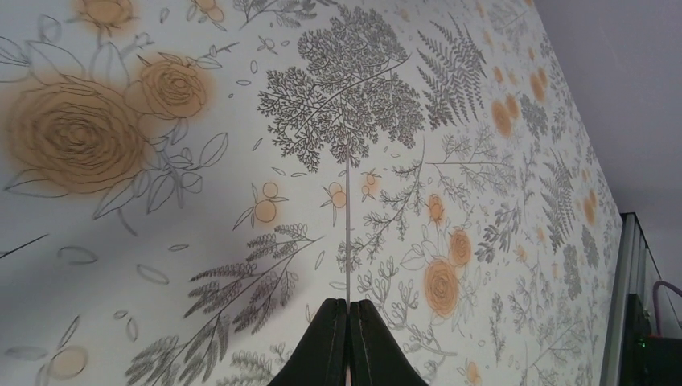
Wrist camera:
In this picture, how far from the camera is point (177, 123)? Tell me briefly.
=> About 5.9 inches.
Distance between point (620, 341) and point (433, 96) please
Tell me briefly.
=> Somewhere around 16.9 inches.
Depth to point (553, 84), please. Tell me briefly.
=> About 20.2 inches.
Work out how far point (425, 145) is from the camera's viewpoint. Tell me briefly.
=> The depth is 10.4 inches.
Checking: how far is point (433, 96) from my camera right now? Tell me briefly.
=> 11.4 inches, roughly.
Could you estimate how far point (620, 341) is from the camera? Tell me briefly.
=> That's 17.7 inches.
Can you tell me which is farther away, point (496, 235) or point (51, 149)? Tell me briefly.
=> I think point (496, 235).
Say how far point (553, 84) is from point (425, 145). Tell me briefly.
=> 14.8 inches
